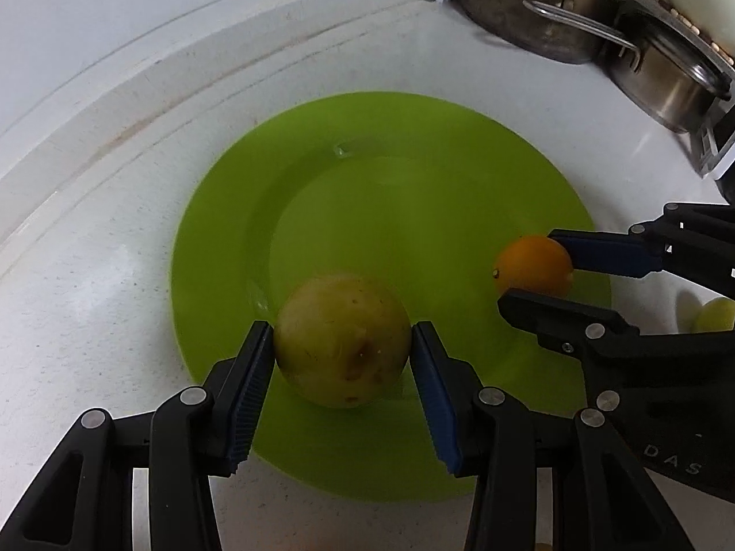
Q1. After a quarter turn counterclockwise, is the yellow-green fruit located at (x=340, y=327) below or above the orange fruit located at (x=532, y=262)?
A1. below

Q2. If you widened the canvas to add room next to the orange fruit located at (x=532, y=262) on the side away from the yellow-green fruit located at (x=340, y=327), which edge would you extend, right or left?
A2. right

